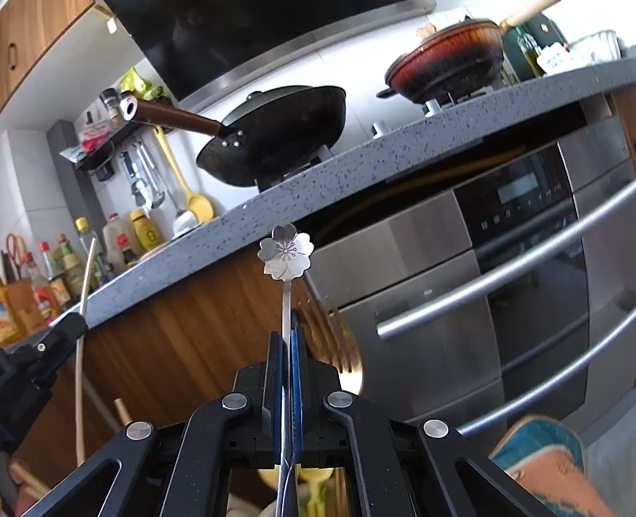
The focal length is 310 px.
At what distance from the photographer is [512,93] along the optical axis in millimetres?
276

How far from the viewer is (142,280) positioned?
1.134ft

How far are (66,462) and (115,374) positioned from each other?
20.1 centimetres

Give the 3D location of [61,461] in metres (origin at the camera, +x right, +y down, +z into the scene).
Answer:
(-0.412, 0.338, 0.287)

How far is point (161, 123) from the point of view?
0.35 m

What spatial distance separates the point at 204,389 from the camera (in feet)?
1.33

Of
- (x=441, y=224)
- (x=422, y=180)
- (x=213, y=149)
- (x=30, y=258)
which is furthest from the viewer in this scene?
(x=30, y=258)

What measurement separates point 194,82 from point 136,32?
0.841ft

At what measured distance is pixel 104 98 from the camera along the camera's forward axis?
2.427 feet

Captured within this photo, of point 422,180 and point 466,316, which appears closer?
point 466,316

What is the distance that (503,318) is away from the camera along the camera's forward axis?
361 millimetres

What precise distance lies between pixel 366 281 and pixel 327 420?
0.29 m

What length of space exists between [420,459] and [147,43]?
1.01 metres

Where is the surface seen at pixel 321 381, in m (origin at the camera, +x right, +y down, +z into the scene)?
(0.002, 0.039, 0.092)

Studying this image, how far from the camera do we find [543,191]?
324 millimetres

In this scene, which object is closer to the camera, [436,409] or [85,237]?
[436,409]

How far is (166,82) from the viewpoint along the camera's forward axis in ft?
2.39

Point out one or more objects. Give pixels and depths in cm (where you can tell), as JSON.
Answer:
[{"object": "steel oven", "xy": [513, 284]}, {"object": "gold fork", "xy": [338, 334]}, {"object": "silver spoon", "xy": [286, 254], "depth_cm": 14.5}]
